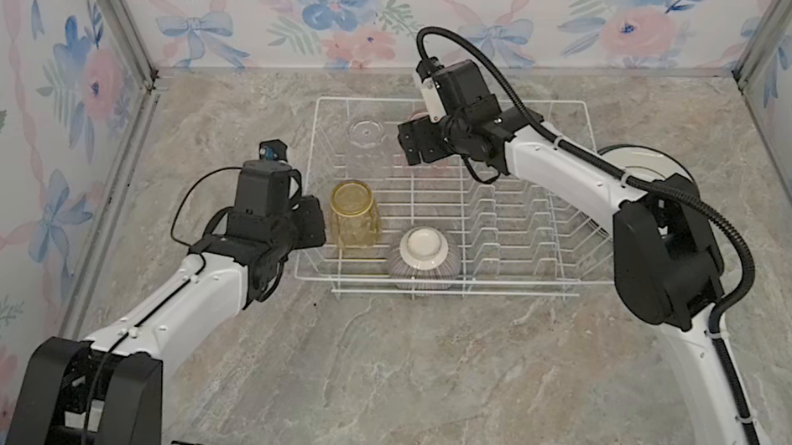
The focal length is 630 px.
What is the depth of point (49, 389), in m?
0.440
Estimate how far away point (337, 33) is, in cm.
119.9
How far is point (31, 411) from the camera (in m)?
0.438
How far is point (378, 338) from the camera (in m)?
0.902
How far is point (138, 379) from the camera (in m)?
0.438
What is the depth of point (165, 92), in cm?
120.6
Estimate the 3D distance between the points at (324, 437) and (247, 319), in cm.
20.5
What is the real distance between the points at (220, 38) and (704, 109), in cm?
92.8
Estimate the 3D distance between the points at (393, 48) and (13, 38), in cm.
63.0
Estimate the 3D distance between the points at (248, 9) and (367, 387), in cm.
68.9
